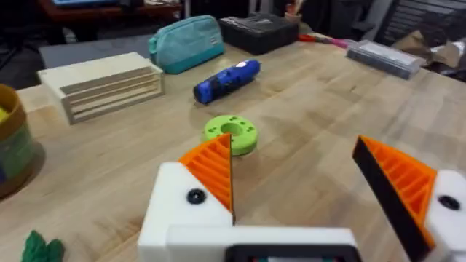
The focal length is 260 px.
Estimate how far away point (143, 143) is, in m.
0.419
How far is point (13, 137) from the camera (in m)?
0.295
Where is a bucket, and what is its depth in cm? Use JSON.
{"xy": [17, 145], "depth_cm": 30.3}
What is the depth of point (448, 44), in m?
1.221
